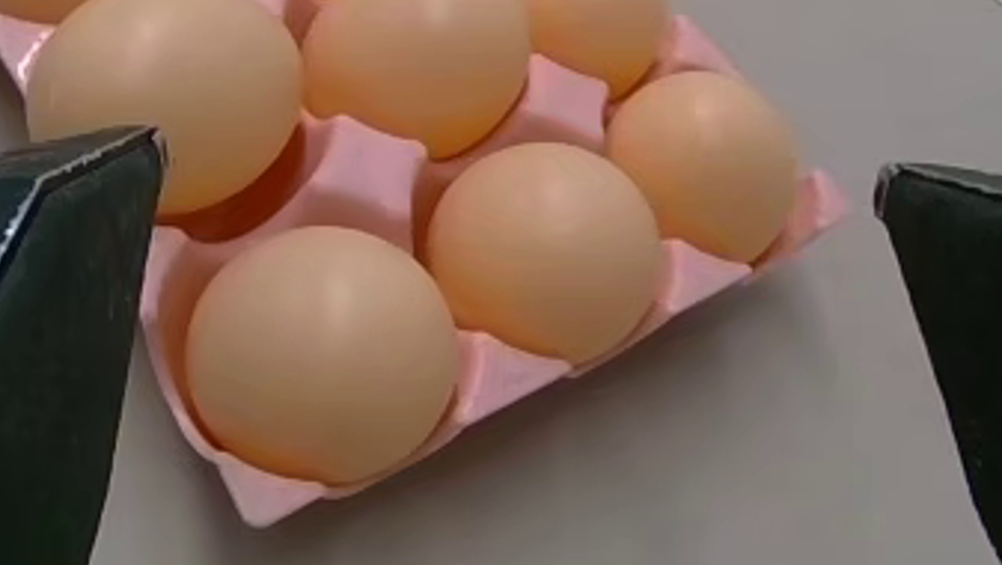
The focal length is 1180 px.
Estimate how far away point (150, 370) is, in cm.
20.4
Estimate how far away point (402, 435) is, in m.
0.176
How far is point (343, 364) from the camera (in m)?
0.169
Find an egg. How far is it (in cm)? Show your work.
Position in the image: (182, 57)
Opposite edges: (64, 21), (281, 149)
Span in the image = √((281 − 64)² + (149 − 21)²) = 252 px
True span ≈ 4.2 cm
Distance = focal length × true span / span in the image = 1180 × 4.2 / 252 = 19.7 cm
